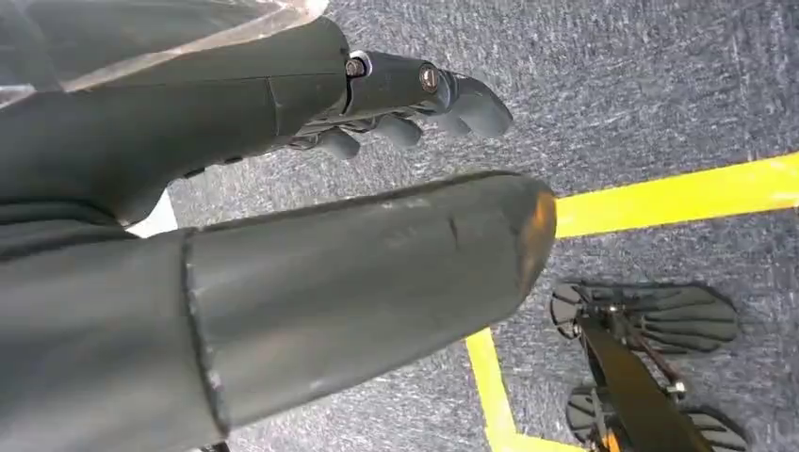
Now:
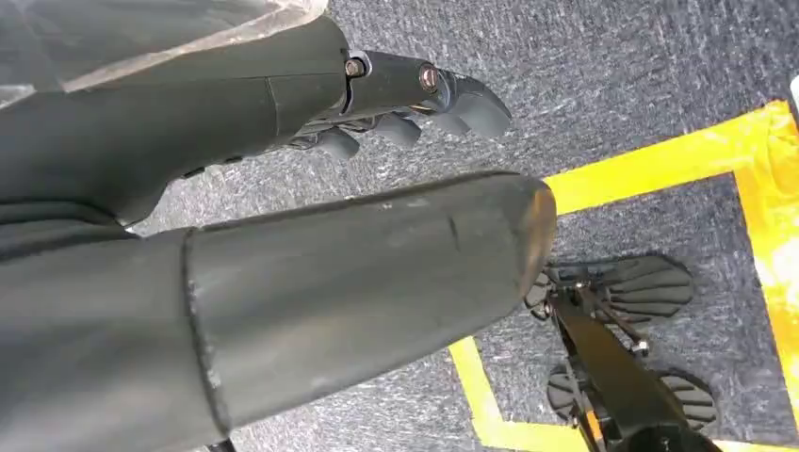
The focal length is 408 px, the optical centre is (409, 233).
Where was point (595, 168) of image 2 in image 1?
[642, 187]
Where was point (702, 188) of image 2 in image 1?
[761, 221]
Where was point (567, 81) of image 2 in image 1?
[623, 94]
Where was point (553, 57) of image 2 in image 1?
[610, 67]
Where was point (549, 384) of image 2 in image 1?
[569, 404]
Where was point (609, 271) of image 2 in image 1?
[646, 297]
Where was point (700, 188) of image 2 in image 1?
[759, 221]
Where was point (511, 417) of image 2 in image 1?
[525, 430]
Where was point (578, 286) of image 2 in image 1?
[612, 310]
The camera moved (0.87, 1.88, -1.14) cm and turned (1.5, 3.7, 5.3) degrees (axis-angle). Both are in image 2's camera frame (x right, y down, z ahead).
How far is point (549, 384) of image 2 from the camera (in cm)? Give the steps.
Match in image 1: (569, 404)
Lens distortion: small
Corrected for the turn = (569, 404) rotated by (-1.5, -3.7, -5.3) degrees = (556, 398)
Shift in y = 398 - 384 = 14 px
Pixels from centre = 398 - 233 = 165 px
Depth = (focal length * move down - pixels from centre * move ahead) / shift = (408 * 1.88 - 165 * (-1.14)) / 14 = (767.04 - (-188.1)) / 14 = 955.14 / 14 = 68.2 cm
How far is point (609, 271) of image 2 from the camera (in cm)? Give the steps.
Match in image 1: (646, 297)
Lens distortion: small
Corrected for the turn = (646, 297) rotated by (-1.5, -3.7, -5.3) degrees = (618, 285)
Shift in y = 285 - 271 = 14 px
Pixels from centre = 285 - 233 = 52 px
Depth = (focal length * move down - pixels from centre * move ahead) / shift = (408 * 1.88 - 52 * (-1.14)) / 14 = (767.04 - (-59.28)) / 14 = 826.32 / 14 = 59.0 cm
